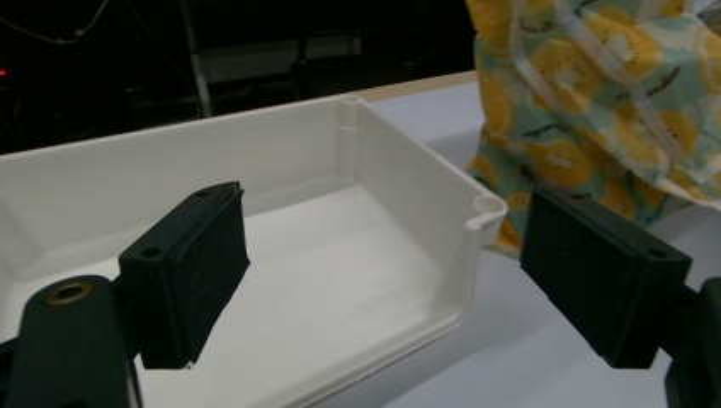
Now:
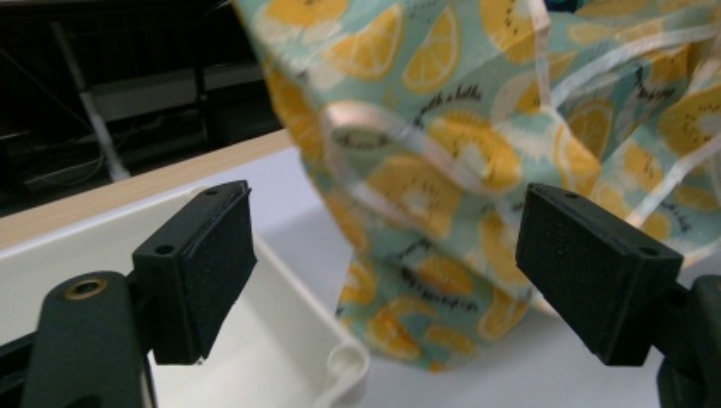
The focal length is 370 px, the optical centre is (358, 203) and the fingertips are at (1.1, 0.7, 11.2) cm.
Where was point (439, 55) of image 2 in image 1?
out of view
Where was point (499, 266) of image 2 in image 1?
[629, 145]
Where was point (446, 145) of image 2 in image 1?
[598, 33]
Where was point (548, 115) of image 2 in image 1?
[690, 19]
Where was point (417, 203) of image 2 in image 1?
[566, 81]
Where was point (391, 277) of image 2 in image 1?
[512, 174]
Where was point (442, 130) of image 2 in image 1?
[596, 21]
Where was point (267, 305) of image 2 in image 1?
[395, 188]
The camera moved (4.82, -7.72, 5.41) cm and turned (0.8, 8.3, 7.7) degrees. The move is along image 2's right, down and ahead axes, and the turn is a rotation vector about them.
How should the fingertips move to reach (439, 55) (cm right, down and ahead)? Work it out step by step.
In image 1: out of view, so can't triangulate
Depth ≈ 14.2 cm
Right of the camera = (x - centre x) × depth / focal length = (439 - 358) × 14.2 / 370 = 3.1 cm
Down from the camera = (y - centre y) × depth / focal length = (55 - 203) × 14.2 / 370 = -5.7 cm
Offset = (right, down, depth) - fingertips = (3.1, -5.7, 14.2) - (1.1, 0.7, 11.2) = (2.0, -6.4, 3.0) cm
Would the fingertips close on that exact spot? no
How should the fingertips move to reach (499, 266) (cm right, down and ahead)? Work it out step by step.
In image 1: (629, 145)
Lens distortion: small
With the camera's turn undone = (629, 145) rotated by (-0.8, -8.3, -7.7) degrees = (545, 126)
Parallax in y = 126 - 266 = -140 px
Pixels from centre = 126 - 203 = -77 px
Depth = (focal length × move down - pixels from centre × move ahead) / parallax = (370 × (-7.72) - (-77) × 5.41) / (-140) = (-2856.4 - (-416.57)) / (-140) = -2439.83 / (-140) = 17.4 cm
Right of the camera = (x - centre x) × depth / focal length = (499 - 358) × 17.4 / 370 = 6.6 cm
Down from the camera = (y - centre y) × depth / focal length = (266 - 203) × 17.4 / 370 = 3.0 cm
Offset = (right, down, depth) - fingertips = (6.6, 3.0, 17.4) - (1.1, 0.7, 11.2) = (5.5, 2.3, 6.2) cm
Would the fingertips close on that exact spot? no
